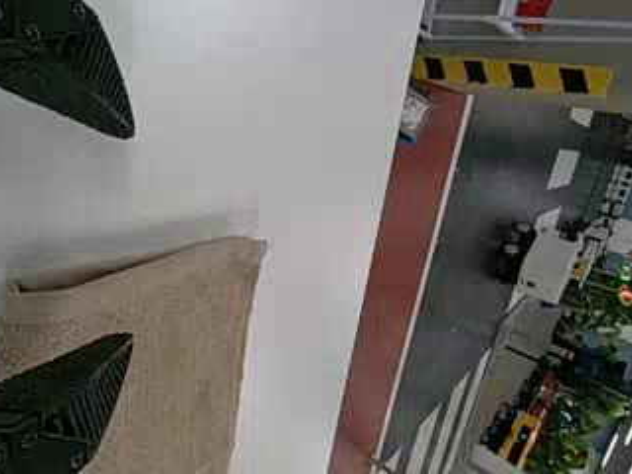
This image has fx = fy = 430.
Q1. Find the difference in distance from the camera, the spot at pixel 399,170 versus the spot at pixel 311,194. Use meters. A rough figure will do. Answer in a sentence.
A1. Behind the spot at pixel 311,194, at a greater camera distance, sits the spot at pixel 399,170, by 1.9 metres.

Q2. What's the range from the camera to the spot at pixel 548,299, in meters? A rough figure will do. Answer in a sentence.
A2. The depth at the spot at pixel 548,299 is 4.5 metres.

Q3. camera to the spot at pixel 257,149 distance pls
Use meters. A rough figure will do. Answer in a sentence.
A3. The range from the camera to the spot at pixel 257,149 is 0.3 metres.

